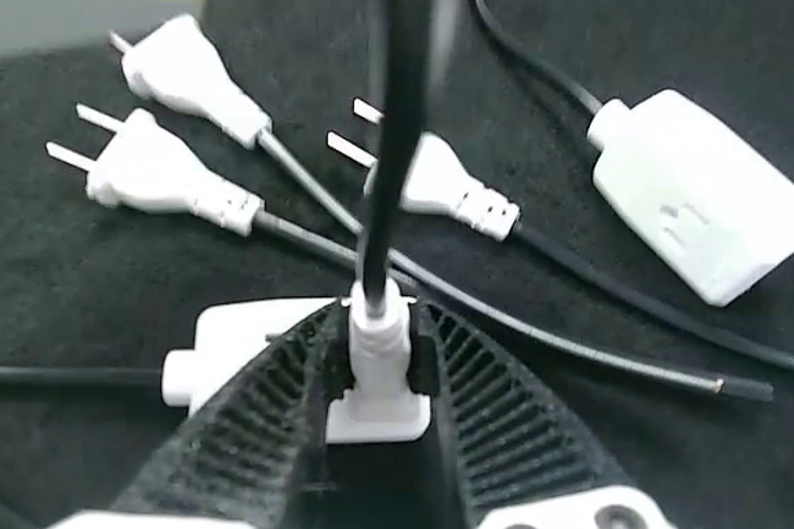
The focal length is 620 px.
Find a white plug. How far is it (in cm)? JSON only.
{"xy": [146, 170], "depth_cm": 15.2}
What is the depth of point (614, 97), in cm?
18.2
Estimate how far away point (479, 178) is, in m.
0.17
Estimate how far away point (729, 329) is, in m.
0.16
